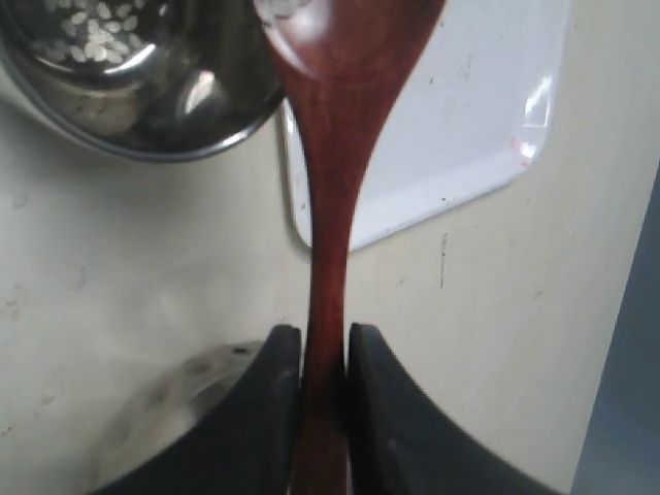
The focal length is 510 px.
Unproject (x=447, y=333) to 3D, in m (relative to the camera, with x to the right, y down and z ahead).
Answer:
(0.085, 0.077, 0.364)

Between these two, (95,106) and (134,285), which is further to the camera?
(134,285)

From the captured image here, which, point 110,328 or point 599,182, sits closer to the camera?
point 110,328

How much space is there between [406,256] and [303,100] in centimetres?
22.1

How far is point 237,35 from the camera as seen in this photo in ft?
0.468

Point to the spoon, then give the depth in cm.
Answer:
(330, 186), 9.7 cm

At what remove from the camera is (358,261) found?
280 millimetres

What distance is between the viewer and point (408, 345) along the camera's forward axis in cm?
34.1

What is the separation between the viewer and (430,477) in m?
0.063

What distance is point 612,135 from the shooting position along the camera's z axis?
1.338 ft

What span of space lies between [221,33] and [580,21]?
271 mm

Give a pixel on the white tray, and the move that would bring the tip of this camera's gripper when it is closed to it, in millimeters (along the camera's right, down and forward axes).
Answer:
(484, 124), offset (92, -92, 181)

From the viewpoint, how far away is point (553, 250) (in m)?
0.418

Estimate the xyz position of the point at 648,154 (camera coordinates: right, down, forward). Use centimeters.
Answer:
(28.7, -6.5, 46.1)

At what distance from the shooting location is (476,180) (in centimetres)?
31.1

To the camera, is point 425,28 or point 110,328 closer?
point 425,28

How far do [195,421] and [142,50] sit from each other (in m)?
0.127

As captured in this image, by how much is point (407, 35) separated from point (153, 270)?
15.0 cm

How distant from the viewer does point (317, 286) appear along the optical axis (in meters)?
0.101
